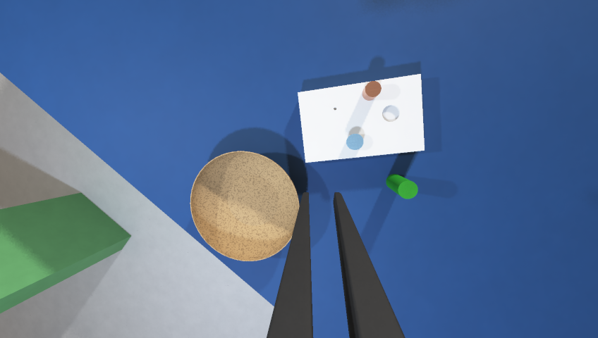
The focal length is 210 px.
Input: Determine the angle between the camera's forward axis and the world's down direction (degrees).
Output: 10
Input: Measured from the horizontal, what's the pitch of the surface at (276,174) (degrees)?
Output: 37
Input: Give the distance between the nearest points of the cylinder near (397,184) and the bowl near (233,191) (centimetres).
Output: 13.0
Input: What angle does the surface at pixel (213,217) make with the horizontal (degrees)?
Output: 39
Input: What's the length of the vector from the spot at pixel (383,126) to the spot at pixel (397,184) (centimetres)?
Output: 8.1
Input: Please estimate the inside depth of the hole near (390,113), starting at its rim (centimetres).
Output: 0.4
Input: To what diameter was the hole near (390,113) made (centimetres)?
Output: 2.3
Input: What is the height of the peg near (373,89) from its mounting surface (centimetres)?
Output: 2.3
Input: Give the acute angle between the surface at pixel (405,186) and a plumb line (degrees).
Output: 90
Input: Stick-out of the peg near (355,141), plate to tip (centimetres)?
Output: 1.2
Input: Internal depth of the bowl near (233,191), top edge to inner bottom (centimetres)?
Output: 4.0
